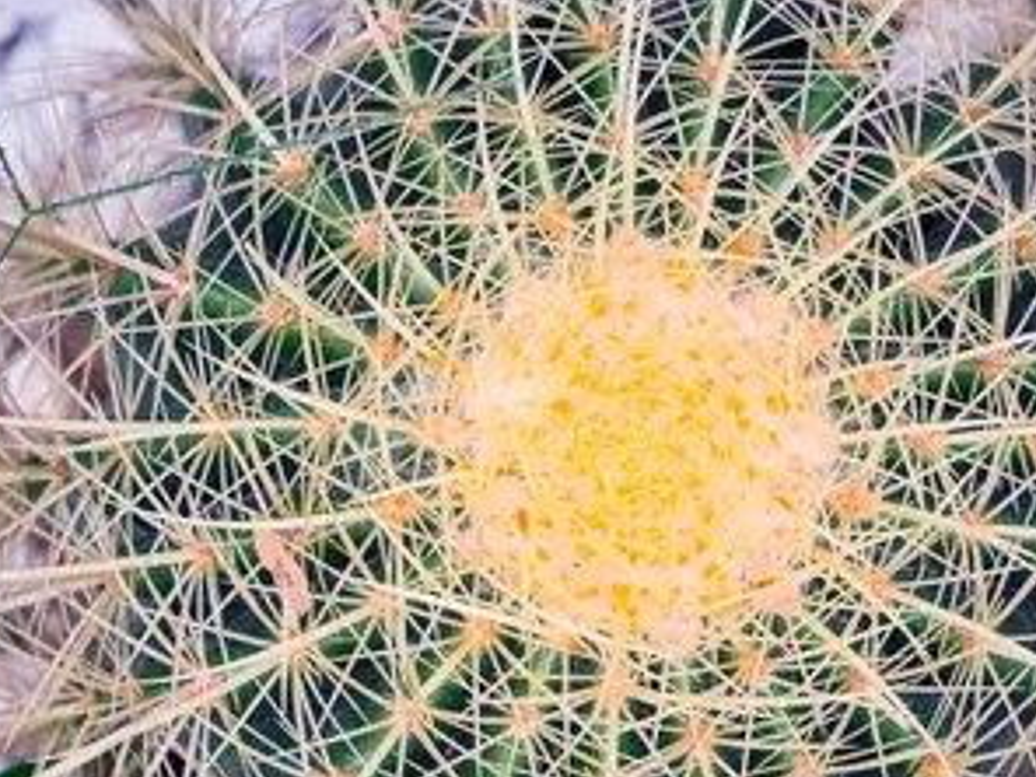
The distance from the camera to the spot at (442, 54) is 528 millimetres.
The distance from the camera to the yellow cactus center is 486 millimetres.
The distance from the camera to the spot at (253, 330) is 520 millimetres.
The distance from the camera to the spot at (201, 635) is 517 millimetres.
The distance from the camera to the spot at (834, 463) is 496 millimetres.
